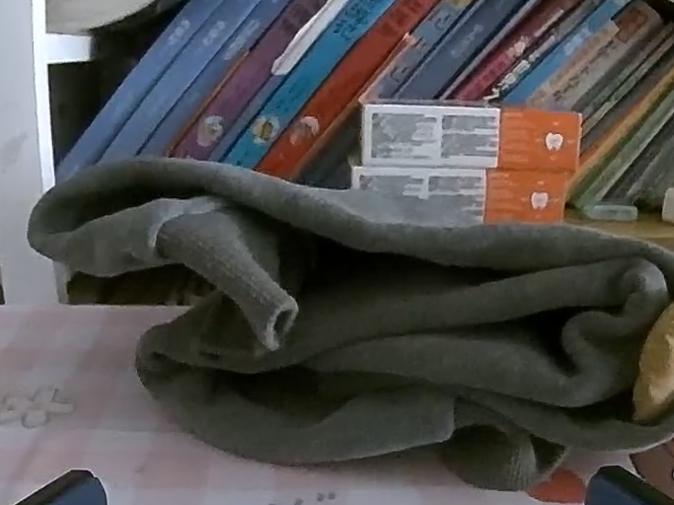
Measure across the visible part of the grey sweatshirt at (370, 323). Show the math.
Real size ≈ 9.4 cm
Edge pixels: (347, 462), (389, 214)
Size in pixels = √((389 - 347)² + (462 - 214)²) = 252 px
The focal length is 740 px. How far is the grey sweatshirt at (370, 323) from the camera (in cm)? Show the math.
Distance from the camera = focal length · real size / size in pixels = 740 · 9.4 / 252 = 27.6 cm
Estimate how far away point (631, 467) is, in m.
0.28
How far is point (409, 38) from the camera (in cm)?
49.4
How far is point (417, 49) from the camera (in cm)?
50.3
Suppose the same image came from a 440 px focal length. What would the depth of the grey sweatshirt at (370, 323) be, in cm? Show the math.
Distance from the camera = focal length · real size / size in pixels = 440 · 9.4 / 252 = 16.4 cm
